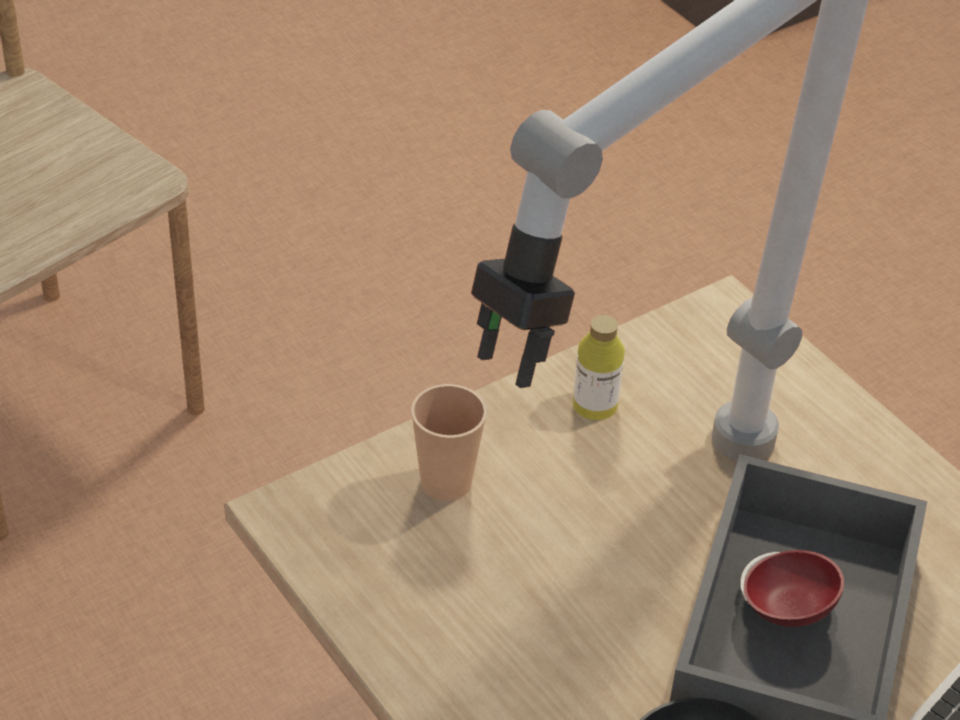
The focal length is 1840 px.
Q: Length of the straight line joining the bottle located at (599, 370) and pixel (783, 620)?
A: 1.2 feet.
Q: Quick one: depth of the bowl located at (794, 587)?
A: 6.2 feet.
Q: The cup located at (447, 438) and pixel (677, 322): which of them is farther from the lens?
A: Pixel (677, 322).
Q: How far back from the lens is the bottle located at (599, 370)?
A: 6.7 feet.
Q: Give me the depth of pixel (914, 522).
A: 6.2 feet.
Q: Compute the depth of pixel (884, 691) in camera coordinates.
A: 5.7 feet.
